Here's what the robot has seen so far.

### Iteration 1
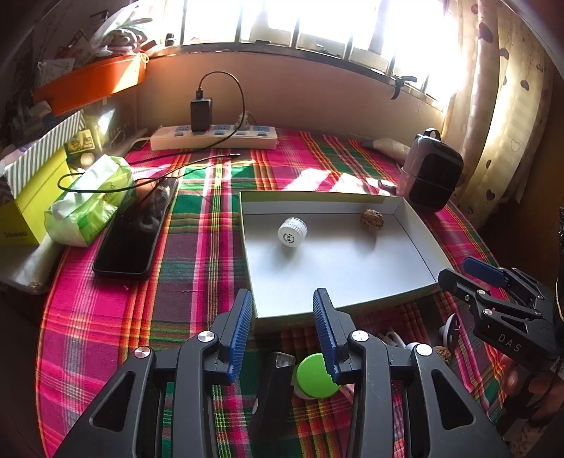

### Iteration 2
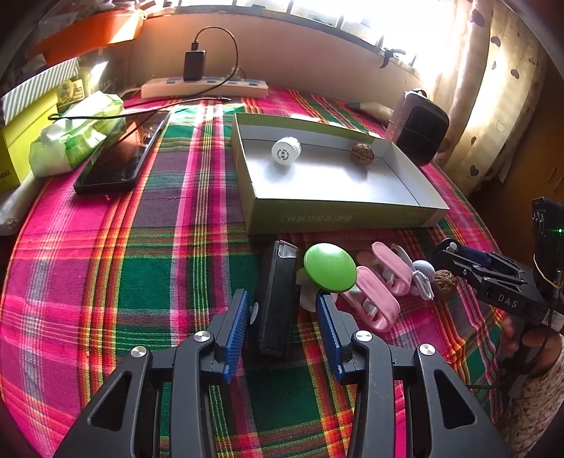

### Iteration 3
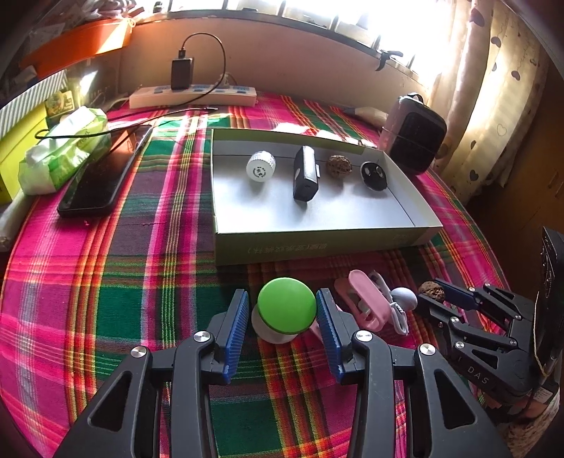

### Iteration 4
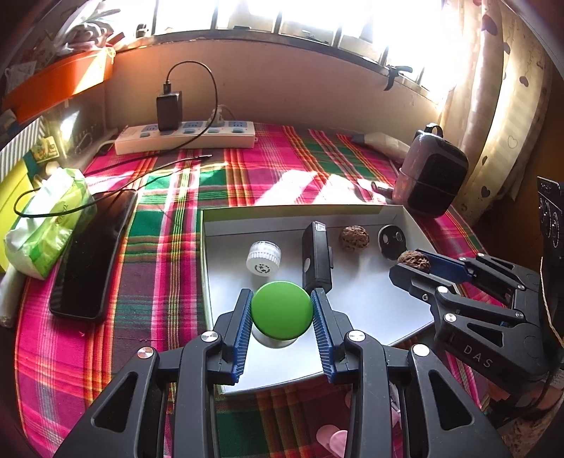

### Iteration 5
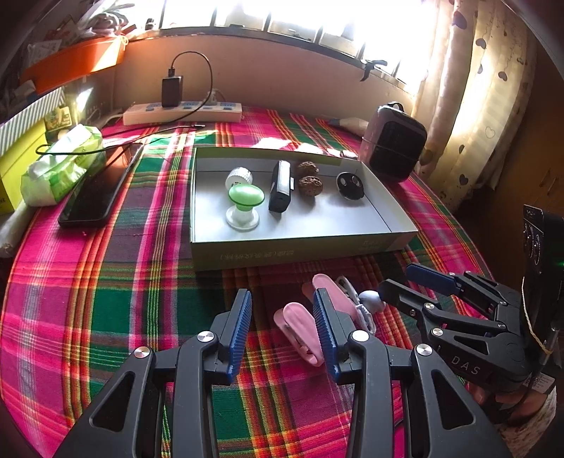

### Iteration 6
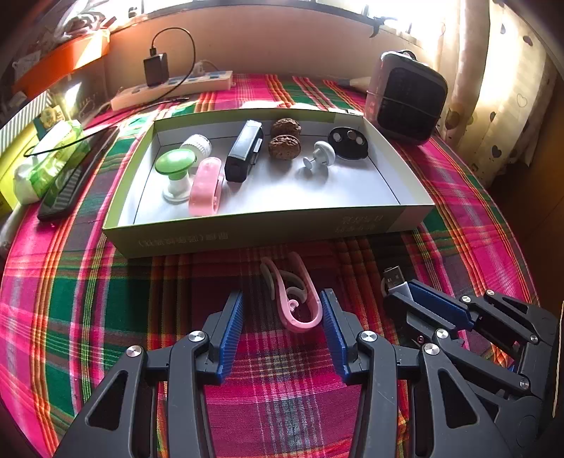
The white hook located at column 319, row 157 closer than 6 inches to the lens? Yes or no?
No.

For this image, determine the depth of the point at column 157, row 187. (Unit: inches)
About 6.5 inches.

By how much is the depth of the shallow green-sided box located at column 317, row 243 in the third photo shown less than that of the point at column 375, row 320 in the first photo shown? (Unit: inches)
1.4 inches.

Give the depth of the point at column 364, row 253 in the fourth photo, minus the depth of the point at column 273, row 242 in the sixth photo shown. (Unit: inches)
3.3 inches.

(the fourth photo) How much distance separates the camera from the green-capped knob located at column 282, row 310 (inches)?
About 4.2 inches.

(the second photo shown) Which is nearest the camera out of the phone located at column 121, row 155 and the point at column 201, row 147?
The phone located at column 121, row 155.

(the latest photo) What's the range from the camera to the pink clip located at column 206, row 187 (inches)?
About 5.5 inches.

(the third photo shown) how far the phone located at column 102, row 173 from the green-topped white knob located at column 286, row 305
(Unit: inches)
About 8.8 inches.

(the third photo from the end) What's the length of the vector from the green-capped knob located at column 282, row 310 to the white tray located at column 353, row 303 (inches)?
About 4.1 inches.

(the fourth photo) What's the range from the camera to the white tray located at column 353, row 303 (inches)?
About 7.3 inches.

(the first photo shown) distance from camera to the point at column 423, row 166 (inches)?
About 11.1 inches.

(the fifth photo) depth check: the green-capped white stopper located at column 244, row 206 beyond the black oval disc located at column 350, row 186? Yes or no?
No.

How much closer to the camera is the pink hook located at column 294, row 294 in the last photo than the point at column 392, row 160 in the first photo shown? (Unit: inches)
14.4 inches.

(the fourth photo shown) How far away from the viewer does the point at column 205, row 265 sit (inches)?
About 6.3 inches.

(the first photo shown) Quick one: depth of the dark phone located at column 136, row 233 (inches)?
About 8.0 inches.

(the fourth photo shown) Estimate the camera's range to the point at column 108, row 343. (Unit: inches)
About 4.6 inches.

